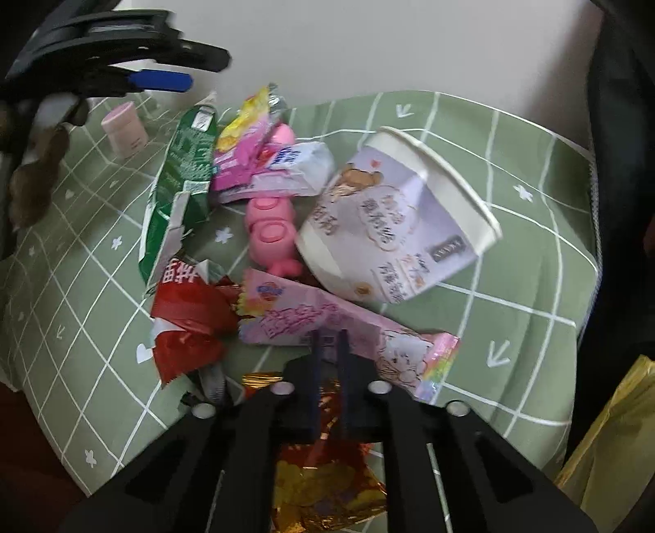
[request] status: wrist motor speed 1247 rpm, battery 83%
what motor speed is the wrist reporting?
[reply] The wrist motor speed is 1247 rpm.
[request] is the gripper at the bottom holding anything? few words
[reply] Nothing clearly gripped
[request] What is the distance between the camera and the paper cup at <401, 229>? I need it in inches.
[reply] 4.5 in
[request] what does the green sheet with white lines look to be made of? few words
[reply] Woven fabric
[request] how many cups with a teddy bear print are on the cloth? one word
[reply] One
